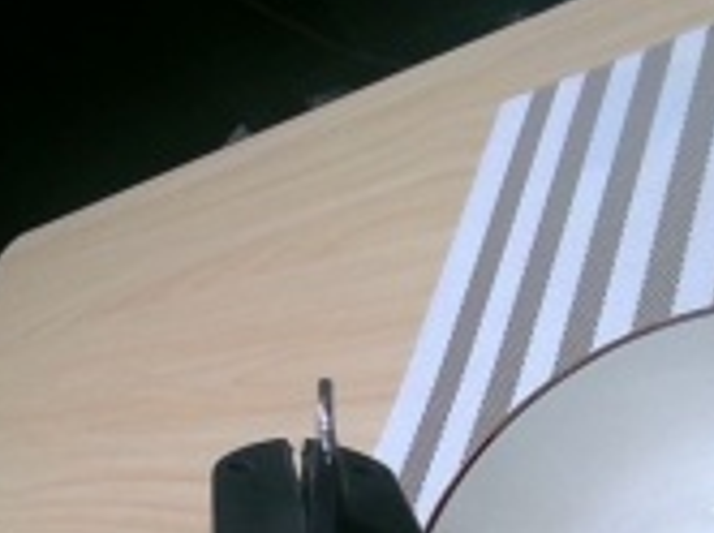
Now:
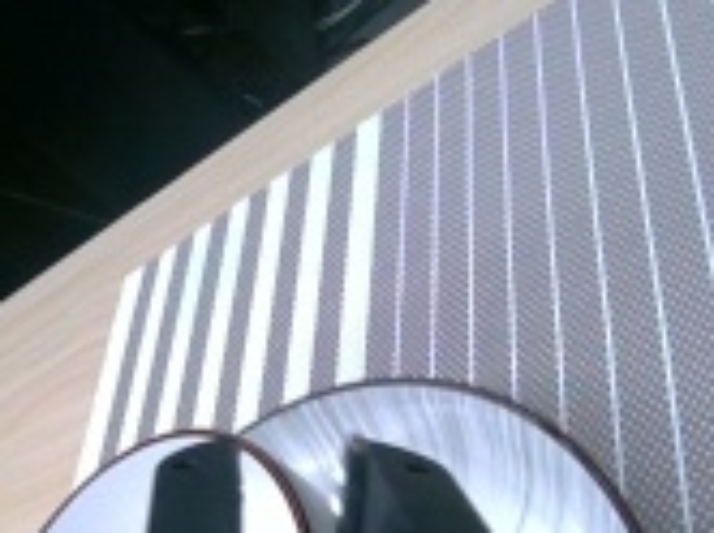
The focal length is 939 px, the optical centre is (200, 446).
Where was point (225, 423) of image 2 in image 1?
[663, 294]
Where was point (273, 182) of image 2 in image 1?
out of view
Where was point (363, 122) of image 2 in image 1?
out of view
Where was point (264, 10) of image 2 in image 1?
out of view
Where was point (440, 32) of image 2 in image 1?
out of view
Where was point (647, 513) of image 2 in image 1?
out of view
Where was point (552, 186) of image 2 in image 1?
out of view
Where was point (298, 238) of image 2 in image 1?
out of view
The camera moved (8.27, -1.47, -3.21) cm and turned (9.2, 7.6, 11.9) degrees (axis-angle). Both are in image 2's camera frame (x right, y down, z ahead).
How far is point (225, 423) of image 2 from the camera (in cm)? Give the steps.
Match in image 1: (663, 294)
Lens distortion: small
Without the rotation = (663, 294) rotated by (-9.2, -7.6, -11.9) degrees = (488, 376)
Parallax in x = 488 - 225 = 263 px
Pixels from centre = 488 - 200 = 288 px
Depth = (focal length * move right - pixels from centre * move ahead) / parallax = (939 * 8.27 - 288 * (-3.21)) / 263 = (7765.53 - (-924.48)) / 263 = 8690.01 / 263 = 33.0 cm
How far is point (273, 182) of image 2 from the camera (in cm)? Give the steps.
Match in image 1: out of view, so can't triangulate
Depth ≈ 38.7 cm
